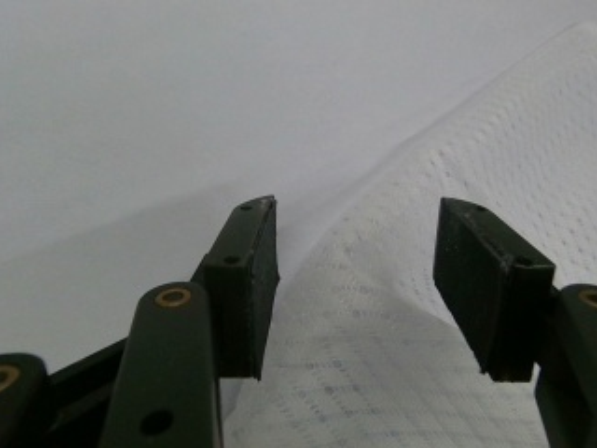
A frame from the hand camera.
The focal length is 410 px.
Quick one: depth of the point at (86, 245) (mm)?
139 mm

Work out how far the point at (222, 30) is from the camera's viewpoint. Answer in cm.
17.4 cm

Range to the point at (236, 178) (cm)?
15.9 cm

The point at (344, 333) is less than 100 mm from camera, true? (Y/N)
N

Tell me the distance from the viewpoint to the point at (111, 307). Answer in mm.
135 mm

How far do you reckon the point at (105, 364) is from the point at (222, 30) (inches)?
5.8 in

